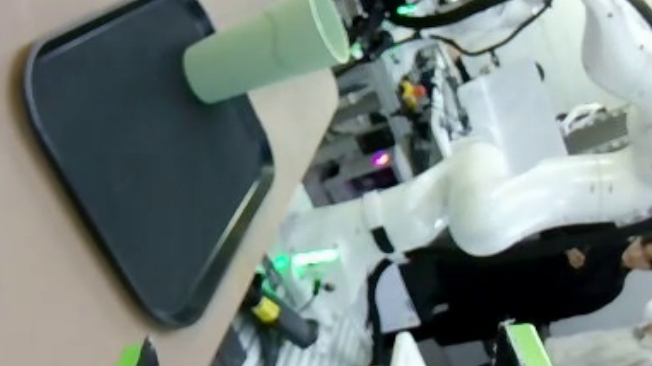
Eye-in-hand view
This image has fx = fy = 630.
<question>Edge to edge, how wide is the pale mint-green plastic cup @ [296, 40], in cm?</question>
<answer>6.7</answer>
